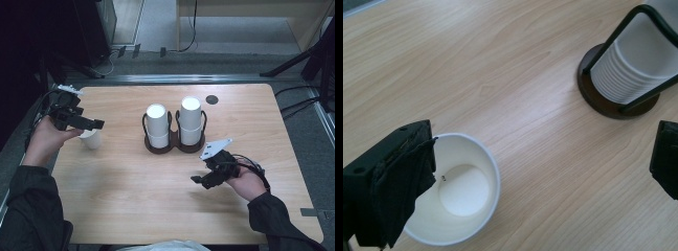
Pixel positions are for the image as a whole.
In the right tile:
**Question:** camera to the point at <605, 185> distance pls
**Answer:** 25.2 centimetres

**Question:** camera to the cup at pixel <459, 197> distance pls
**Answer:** 24.2 centimetres

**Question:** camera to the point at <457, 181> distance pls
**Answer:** 24.7 centimetres

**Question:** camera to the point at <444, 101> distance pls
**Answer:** 27.5 centimetres

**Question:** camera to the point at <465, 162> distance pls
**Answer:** 25.1 centimetres

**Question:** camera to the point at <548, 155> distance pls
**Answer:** 26.0 centimetres

